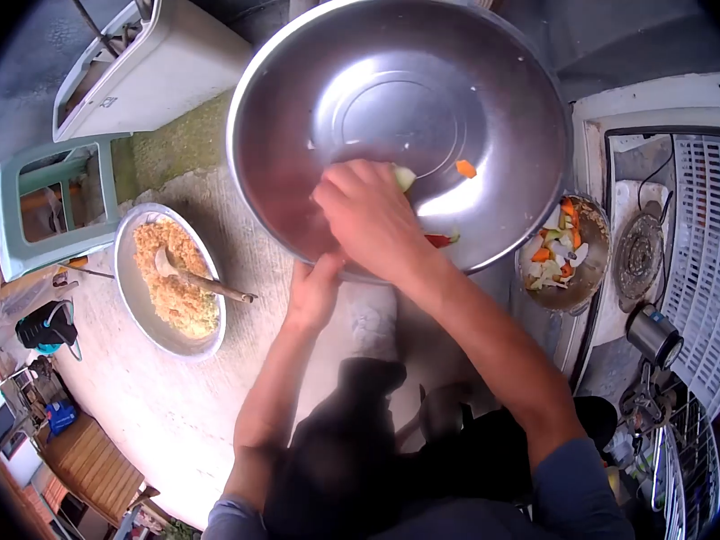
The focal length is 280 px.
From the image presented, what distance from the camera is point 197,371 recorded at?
727 millimetres

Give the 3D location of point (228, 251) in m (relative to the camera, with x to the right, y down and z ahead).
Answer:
(-0.294, -0.041, 0.571)

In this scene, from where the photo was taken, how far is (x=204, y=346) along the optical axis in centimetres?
56.0

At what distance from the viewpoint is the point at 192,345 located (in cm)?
58.7

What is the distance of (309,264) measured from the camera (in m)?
0.290

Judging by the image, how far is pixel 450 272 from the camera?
25.7cm

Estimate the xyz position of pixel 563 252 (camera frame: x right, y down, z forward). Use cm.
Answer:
(27.9, -2.4, 30.7)

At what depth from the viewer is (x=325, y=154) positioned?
28.3 cm

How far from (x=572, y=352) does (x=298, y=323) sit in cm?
51.2

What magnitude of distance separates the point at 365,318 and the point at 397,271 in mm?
277

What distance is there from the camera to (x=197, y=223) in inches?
22.05

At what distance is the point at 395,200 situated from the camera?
262mm

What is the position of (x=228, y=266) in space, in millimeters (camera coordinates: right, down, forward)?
(-300, -7, 582)

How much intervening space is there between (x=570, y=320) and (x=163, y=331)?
0.939 m

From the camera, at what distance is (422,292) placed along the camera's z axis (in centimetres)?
25.0
